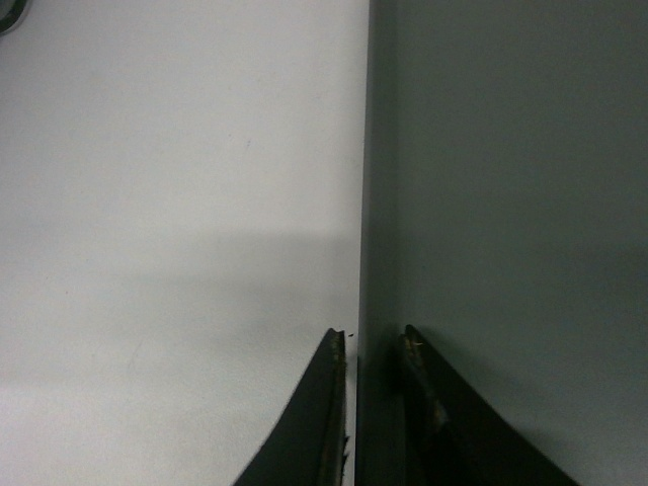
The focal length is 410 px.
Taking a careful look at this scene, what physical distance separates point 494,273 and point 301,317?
0.180 feet

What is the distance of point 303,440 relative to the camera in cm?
6.3

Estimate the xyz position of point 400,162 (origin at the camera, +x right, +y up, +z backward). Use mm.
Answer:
(20, 26, -122)

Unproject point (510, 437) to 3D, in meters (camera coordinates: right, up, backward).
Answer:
(0.028, -0.030, -0.065)

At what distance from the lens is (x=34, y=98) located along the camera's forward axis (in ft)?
0.54

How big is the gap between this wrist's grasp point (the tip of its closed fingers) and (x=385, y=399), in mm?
21

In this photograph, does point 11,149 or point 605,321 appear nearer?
point 605,321

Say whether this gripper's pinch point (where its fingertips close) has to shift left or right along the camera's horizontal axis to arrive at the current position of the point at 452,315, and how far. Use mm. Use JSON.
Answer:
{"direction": "right", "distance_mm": 22}

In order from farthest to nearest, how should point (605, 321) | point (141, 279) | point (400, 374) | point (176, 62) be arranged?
point (176, 62) > point (141, 279) > point (605, 321) > point (400, 374)

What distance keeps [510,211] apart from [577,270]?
0.92 inches

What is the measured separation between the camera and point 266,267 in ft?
0.41

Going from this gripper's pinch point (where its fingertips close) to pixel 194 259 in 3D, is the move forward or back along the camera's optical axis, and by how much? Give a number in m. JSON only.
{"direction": "forward", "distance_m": 0.029}

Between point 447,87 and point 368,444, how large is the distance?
10.7 centimetres

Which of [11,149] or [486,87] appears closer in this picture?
[486,87]

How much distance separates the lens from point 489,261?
112 millimetres

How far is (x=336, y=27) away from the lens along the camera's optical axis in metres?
0.15

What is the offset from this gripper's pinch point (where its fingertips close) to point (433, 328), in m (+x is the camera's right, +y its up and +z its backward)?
(0.017, 0.002, -0.007)

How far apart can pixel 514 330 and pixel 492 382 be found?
0.01m

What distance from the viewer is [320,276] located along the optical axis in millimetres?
121

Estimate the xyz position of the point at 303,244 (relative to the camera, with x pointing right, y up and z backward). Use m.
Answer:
(-0.010, 0.002, -0.126)

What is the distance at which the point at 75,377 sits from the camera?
121 mm

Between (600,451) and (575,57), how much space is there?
4.45 inches

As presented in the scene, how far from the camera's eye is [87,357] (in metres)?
0.12

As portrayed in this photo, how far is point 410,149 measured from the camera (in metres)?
0.12

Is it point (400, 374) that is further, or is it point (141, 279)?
point (141, 279)

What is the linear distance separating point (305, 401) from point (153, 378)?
6.5cm

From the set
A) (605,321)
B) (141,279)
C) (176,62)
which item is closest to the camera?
(605,321)
